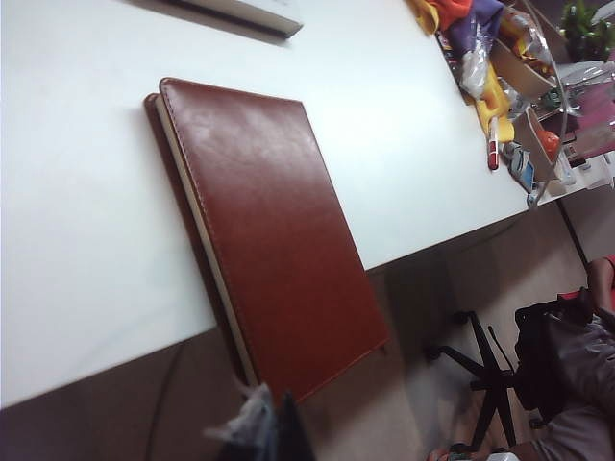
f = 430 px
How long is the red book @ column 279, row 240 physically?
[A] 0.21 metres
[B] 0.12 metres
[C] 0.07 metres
[A] 0.21 metres
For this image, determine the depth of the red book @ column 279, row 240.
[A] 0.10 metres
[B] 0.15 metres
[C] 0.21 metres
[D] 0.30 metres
[D] 0.30 metres
